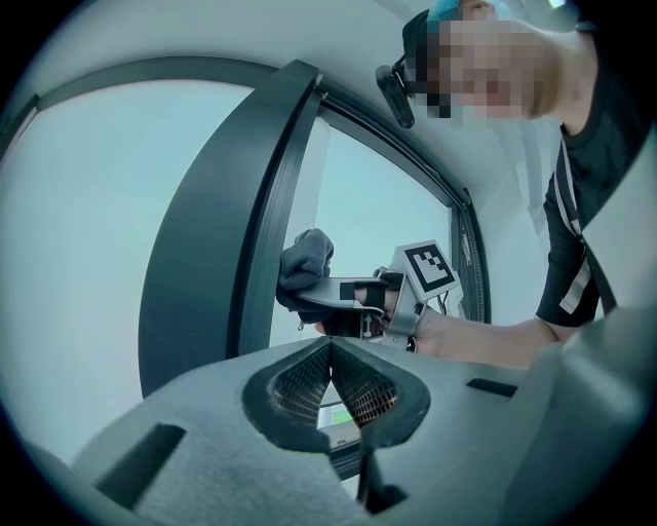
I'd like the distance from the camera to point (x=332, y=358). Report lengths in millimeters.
About 98 mm.
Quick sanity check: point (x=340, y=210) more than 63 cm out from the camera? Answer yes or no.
no
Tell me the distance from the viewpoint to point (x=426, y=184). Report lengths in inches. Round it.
Somewhere near 22 in.
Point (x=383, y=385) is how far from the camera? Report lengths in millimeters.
Point (x=383, y=385) sits about 60 mm away.
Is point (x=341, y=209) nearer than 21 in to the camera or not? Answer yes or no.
yes
